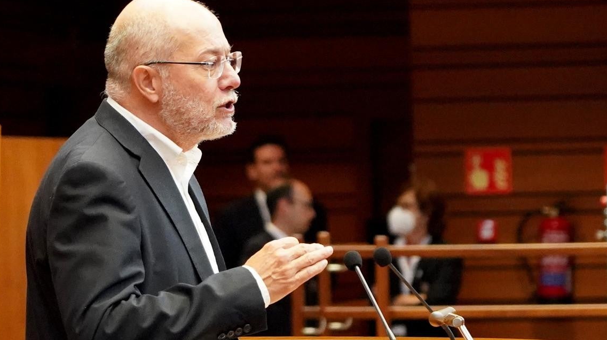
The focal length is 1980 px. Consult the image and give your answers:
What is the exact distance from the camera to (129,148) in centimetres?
392

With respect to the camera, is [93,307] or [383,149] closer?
[93,307]

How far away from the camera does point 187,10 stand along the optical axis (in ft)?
13.4

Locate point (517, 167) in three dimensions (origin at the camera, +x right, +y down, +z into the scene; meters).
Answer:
(1.61, -0.02, 14.95)

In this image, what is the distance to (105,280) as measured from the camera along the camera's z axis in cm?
348

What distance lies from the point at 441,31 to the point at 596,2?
118 cm

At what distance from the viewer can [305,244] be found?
3.87 metres

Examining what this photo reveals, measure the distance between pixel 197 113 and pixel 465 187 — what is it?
11.0 metres

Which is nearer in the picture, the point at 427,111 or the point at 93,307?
the point at 93,307

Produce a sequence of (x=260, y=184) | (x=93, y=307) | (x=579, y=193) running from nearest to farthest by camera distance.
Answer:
1. (x=93, y=307)
2. (x=260, y=184)
3. (x=579, y=193)

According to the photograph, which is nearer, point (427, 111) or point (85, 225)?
point (85, 225)

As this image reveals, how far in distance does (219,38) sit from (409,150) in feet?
43.9

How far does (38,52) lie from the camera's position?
16.1 m

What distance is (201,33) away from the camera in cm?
409

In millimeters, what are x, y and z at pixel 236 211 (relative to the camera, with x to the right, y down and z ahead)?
(-370, 232, 10968)

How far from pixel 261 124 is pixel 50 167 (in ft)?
43.9

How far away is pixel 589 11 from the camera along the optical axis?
14849 mm

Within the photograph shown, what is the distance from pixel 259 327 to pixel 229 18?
13.6 metres

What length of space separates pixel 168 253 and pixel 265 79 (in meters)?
13.4

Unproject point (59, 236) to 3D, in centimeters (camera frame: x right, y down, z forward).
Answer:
(-44, 12, 357)

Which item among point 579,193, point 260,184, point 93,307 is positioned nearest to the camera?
point 93,307

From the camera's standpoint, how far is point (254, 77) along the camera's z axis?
56.5 ft

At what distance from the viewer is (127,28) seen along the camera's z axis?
410 cm
